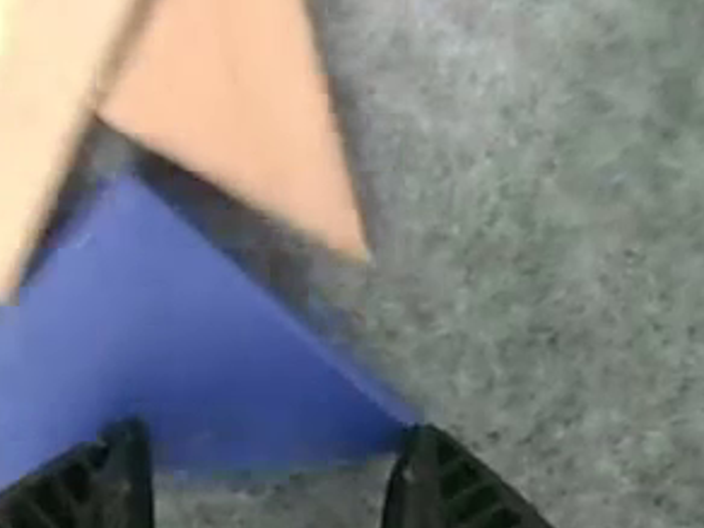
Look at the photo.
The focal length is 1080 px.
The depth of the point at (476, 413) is 13.3cm.
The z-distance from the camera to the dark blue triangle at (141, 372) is 11.8cm.
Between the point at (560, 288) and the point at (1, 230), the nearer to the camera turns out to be the point at (1, 230).
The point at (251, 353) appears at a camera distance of 12.0cm.
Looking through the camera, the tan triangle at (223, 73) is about 11.5cm away.
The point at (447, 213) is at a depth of 13.0cm.
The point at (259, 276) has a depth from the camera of 12.6cm.
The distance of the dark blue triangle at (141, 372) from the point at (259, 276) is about 1.8cm.
